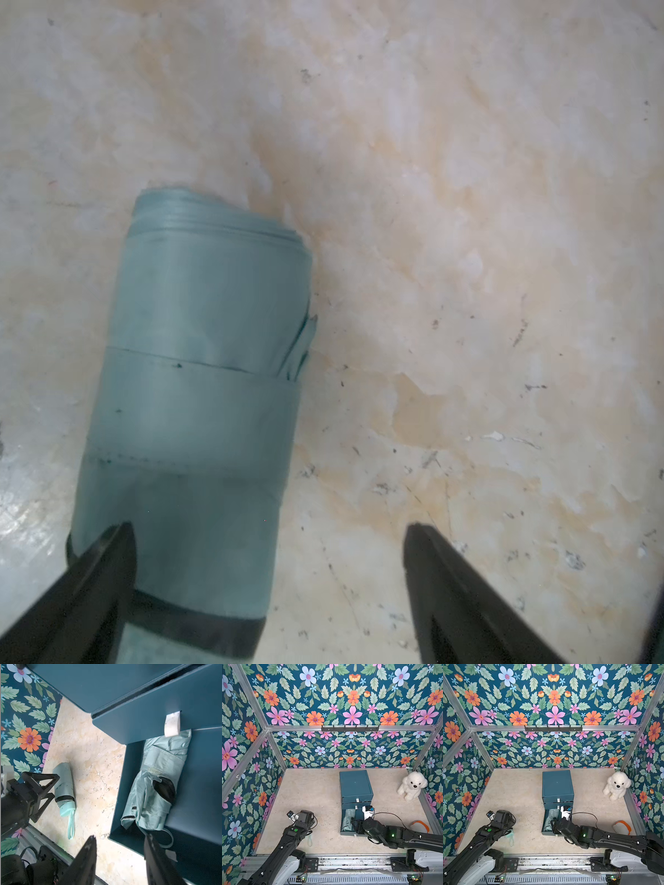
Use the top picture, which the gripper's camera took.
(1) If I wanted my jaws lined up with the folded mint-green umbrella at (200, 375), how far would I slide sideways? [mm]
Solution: left: 23 mm
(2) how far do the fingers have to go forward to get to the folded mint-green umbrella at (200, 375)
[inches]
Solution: 1.3 in
